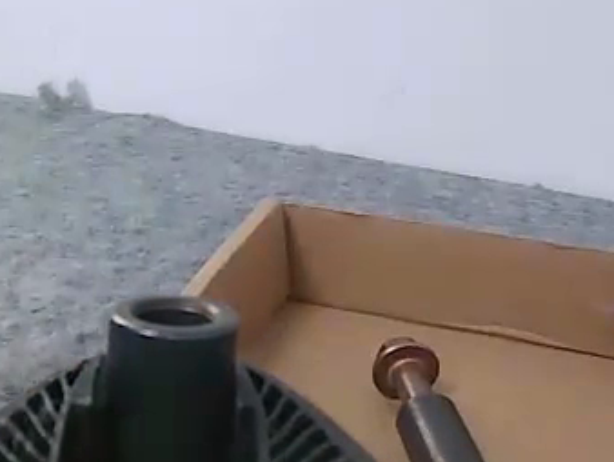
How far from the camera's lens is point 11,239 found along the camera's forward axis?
34.6cm

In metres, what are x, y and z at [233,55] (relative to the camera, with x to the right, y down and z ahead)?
(-0.041, -0.100, 0.460)

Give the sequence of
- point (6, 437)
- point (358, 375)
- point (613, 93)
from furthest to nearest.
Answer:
1. point (613, 93)
2. point (358, 375)
3. point (6, 437)

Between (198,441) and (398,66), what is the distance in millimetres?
342

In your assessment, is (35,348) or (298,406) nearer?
(298,406)

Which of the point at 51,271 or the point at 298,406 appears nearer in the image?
the point at 298,406

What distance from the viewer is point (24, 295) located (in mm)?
306

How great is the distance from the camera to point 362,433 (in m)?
0.247

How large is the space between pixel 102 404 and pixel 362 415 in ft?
0.495

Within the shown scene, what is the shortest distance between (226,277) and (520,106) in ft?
0.736

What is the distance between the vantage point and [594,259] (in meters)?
0.278

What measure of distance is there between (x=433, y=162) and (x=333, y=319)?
169 mm

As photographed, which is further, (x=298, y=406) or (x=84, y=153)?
(x=84, y=153)

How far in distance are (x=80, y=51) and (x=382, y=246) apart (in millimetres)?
287

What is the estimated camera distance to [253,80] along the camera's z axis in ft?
1.518

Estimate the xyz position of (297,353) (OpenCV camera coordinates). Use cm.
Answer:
(-0.4, 4.2, 28.1)

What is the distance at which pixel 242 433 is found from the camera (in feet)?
0.379

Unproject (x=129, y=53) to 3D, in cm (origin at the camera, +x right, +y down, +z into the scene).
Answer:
(-10.7, -10.7, 48.4)

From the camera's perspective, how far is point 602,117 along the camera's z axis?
16.03 inches

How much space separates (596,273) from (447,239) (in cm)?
4.8

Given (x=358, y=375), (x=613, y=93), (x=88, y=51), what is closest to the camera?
(x=358, y=375)

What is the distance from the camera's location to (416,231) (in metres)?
0.290

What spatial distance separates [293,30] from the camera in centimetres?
44.2
